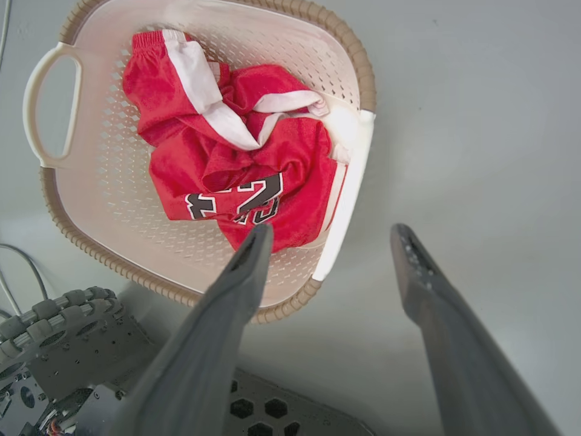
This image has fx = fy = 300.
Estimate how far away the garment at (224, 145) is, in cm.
33.2
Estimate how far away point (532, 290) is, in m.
0.305
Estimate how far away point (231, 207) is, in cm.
31.8
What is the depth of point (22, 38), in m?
0.483
